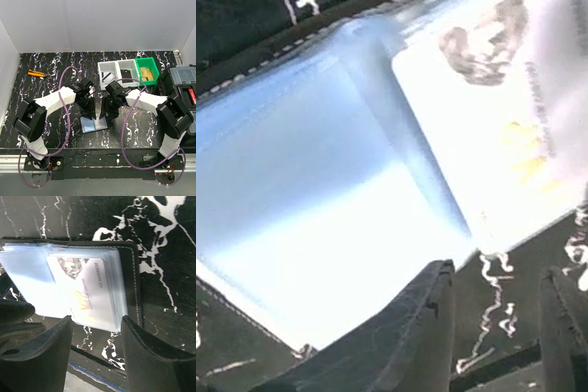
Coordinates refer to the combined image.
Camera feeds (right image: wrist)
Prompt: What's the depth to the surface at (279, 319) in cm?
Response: Approx. 21.0 cm.

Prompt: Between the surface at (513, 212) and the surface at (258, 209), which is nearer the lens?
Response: The surface at (258, 209).

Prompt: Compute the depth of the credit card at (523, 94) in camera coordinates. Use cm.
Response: Approx. 17.0 cm.

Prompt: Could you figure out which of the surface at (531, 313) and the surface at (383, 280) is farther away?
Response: The surface at (531, 313).

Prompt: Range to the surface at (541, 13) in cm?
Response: Approx. 15.5 cm.

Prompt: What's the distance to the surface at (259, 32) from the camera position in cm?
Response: Approx. 14.4 cm.

